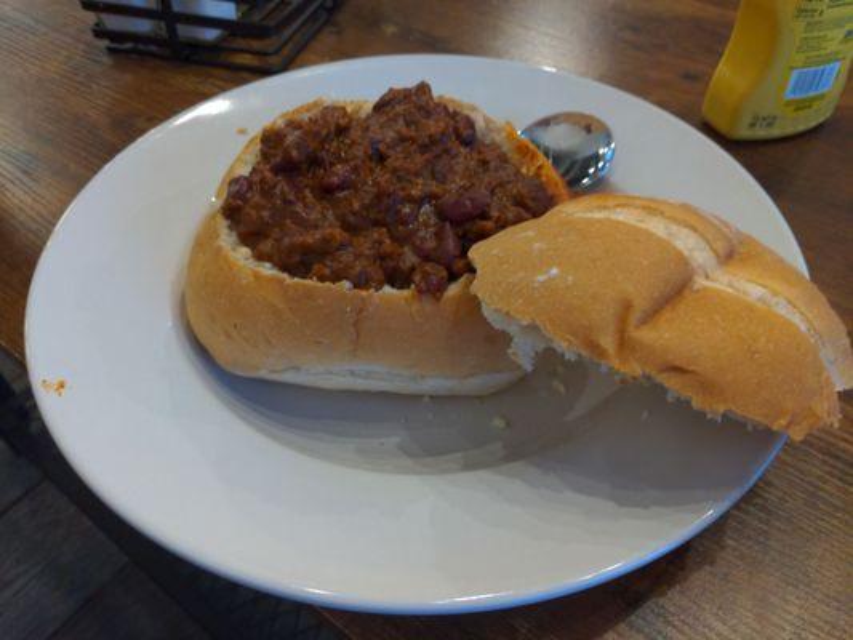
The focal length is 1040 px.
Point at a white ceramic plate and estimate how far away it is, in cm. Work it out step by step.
Position in the image: (372, 453)
Edges: (26, 332), (775, 447)
Apparent size = sqrt((775 - 26)**2 + (447 - 332)**2) = 758 px
Actual size ~ 25.3 cm
Depth = focal length * actual size / apparent size = 1040 * 25.3 / 758 = 34.7 cm
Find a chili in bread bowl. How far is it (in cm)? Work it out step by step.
Position in the image: (364, 247)
Edges: (197, 336), (540, 154)
Apparent size = sqrt((540 - 197)**2 + (336 - 154)**2) = 388 px
Actual size ~ 13.8 cm
Depth = focal length * actual size / apparent size = 1040 * 13.8 / 388 = 37.0 cm
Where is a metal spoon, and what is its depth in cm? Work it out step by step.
Position in the image: (573, 146)
Edges: (532, 124), (608, 167)
Apparent size = sqrt((608 - 532)**2 + (167 - 124)**2) = 87 px
Actual size ~ 3.7 cm
Depth = focal length * actual size / apparent size = 1040 * 3.7 / 87 = 44.2 cm
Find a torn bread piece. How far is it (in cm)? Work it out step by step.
Position in the image: (669, 308)
Edges: (480, 244), (852, 372)
Apparent size = sqrt((852 - 480)**2 + (372 - 244)**2) = 393 px
Actual size ~ 12.0 cm
Depth = focal length * actual size / apparent size = 1040 * 12.0 / 393 = 31.8 cm
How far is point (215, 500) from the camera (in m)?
0.328
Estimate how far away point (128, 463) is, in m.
0.334
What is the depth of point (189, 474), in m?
0.334
